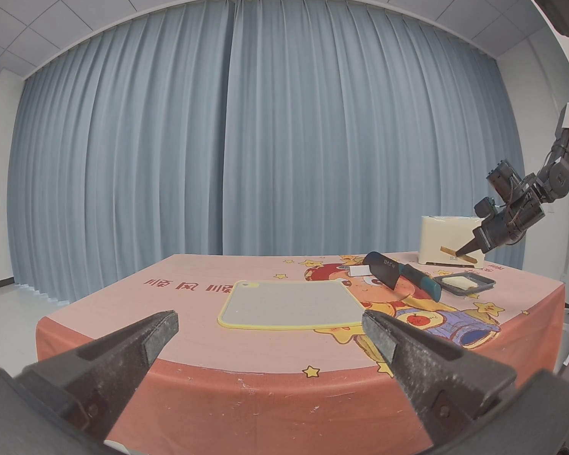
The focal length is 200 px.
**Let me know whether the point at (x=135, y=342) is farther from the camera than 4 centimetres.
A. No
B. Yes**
B

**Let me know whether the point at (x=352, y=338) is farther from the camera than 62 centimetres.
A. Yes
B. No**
B

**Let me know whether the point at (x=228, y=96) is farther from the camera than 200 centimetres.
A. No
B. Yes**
A

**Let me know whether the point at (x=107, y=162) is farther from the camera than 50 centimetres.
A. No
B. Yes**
B

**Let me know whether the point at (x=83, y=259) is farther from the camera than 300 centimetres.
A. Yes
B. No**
B

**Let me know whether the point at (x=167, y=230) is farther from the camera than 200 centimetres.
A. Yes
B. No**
B

